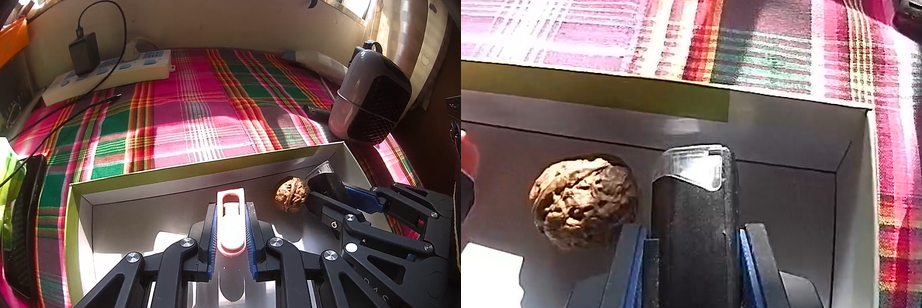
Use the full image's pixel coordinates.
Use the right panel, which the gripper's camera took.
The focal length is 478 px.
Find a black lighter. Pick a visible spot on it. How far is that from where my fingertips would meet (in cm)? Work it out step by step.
Where the fingertips would meet: at (691, 250), depth ≈ 12.9 cm
Black lighter: at (695, 274), depth ≈ 10.0 cm
Ahead = object depth - fingertip depth = 10.0 - 12.9 = -2.9 cm
Right of the fingertips ≈ 0.1 cm
Down from the fingertips ≈ -0.3 cm
Straight-line distance = sqrt(ahead^2 + right^2 + down^2) = sqrt((-2.9)^2 + 0.1^2 + (-0.3)^2) = 2.9 cm
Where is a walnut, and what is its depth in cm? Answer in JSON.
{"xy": [585, 201], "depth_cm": 11.8}
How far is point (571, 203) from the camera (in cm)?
11.7
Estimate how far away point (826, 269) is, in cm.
12.6
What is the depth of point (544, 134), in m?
0.15
